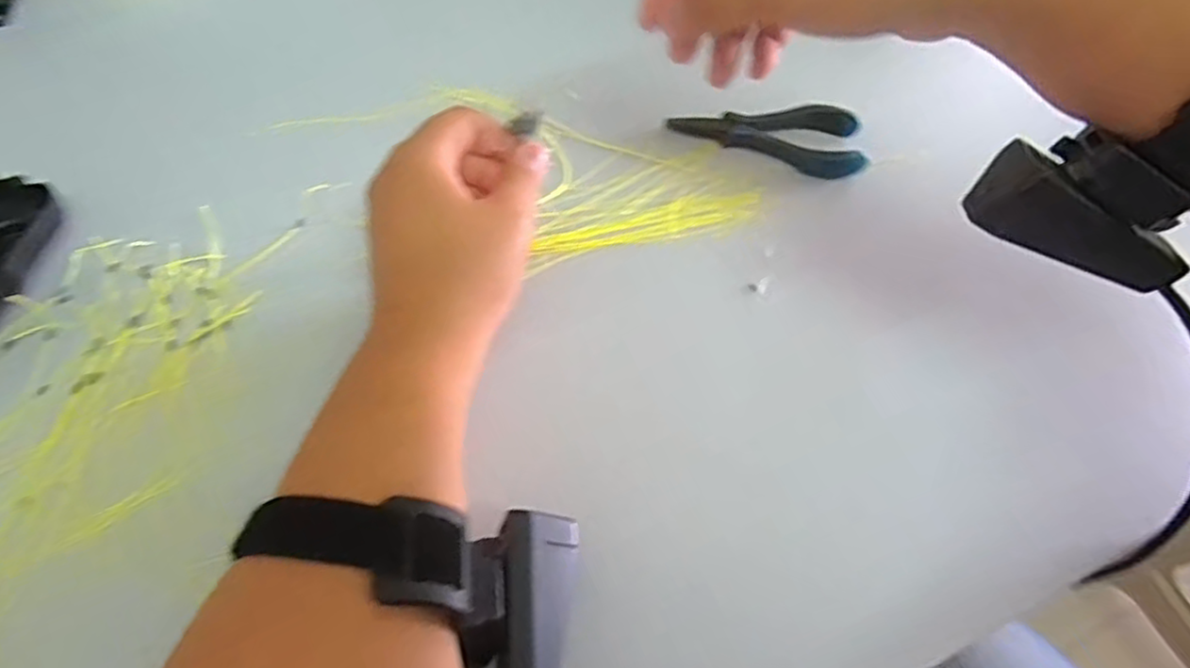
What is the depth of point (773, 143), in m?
0.41
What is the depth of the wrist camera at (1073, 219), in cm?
23.8
